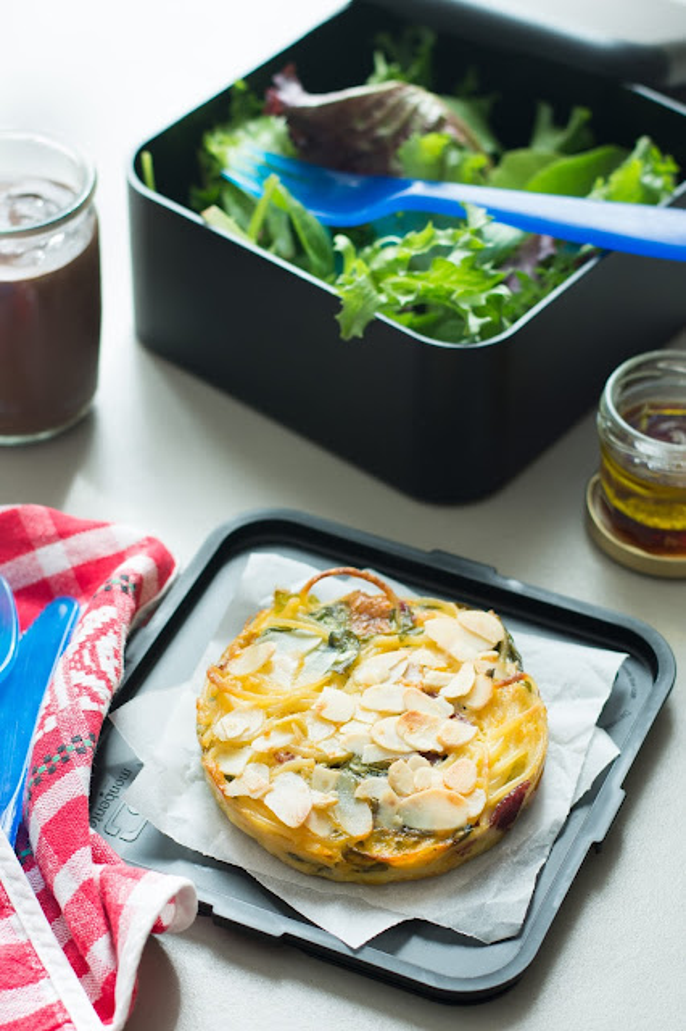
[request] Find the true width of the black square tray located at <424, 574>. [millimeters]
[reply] That'd be about 127mm.
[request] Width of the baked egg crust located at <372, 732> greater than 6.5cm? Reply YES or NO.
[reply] YES
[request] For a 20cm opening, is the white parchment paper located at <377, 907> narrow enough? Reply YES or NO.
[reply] YES
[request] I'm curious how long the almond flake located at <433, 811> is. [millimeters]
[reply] It comes to about 19mm.
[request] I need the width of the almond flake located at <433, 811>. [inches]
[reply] The almond flake located at <433, 811>: about 0.5in.
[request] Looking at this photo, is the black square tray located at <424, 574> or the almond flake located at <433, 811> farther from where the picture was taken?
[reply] The black square tray is further away.
